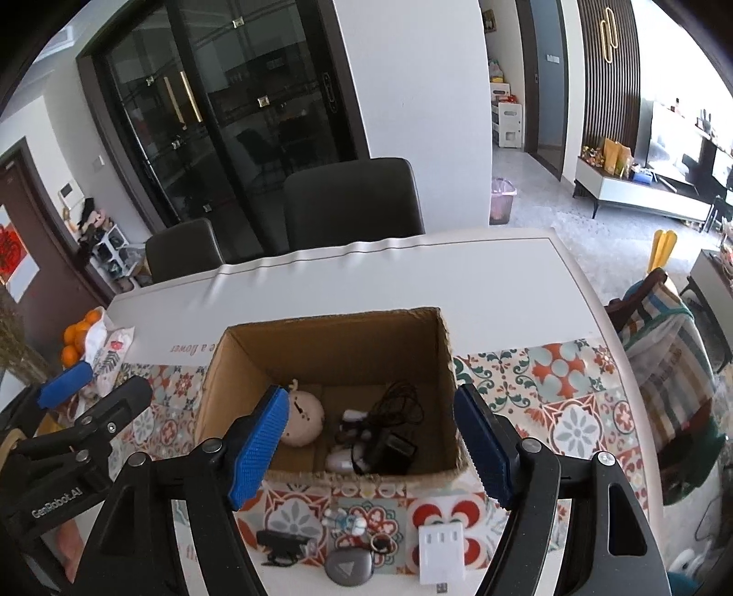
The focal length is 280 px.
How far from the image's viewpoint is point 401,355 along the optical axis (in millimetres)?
313

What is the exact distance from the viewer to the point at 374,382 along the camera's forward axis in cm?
36.8

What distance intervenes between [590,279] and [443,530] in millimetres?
1686

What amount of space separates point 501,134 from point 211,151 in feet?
10.276

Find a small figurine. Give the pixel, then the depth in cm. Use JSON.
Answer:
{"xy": [357, 526], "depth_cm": 24.6}

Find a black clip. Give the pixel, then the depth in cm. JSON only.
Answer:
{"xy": [281, 541], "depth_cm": 23.9}

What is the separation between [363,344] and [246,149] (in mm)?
1494

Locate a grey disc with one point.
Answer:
(348,567)

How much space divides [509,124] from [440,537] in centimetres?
375.6

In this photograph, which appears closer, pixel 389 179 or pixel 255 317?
pixel 255 317

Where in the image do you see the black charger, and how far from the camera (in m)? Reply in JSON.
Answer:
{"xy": [393, 451], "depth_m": 0.292}

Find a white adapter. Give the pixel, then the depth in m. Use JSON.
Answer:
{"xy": [442, 552], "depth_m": 0.216}

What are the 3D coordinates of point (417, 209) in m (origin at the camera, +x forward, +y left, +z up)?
(0.697, -0.123, 0.279)

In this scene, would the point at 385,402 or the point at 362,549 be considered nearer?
the point at 362,549

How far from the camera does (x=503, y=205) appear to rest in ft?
5.306

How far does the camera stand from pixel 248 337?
11.60 inches

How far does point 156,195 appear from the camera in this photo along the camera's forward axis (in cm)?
140.7

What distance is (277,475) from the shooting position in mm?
187

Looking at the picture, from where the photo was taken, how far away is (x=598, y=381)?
30.6cm

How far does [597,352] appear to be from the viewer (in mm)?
333

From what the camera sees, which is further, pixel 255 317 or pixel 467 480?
pixel 255 317

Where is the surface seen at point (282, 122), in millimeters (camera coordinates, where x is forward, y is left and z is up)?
(1142, 450, 986)

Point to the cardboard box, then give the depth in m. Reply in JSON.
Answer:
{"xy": [335, 339], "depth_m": 0.290}
